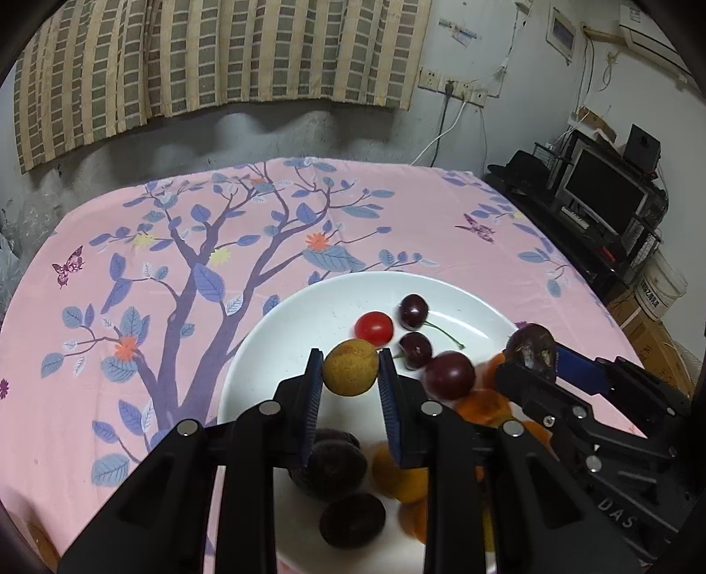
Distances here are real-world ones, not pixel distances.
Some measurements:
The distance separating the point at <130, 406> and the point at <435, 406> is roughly 0.215 meters.
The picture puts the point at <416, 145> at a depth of 0.932 meters.
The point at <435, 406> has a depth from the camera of 0.078 meters.
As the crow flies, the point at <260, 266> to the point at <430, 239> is 0.222 meters.
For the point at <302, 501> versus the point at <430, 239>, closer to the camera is the point at <302, 501>.
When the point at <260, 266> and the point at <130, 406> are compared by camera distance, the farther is the point at <260, 266>.
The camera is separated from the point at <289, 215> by 0.331 meters.
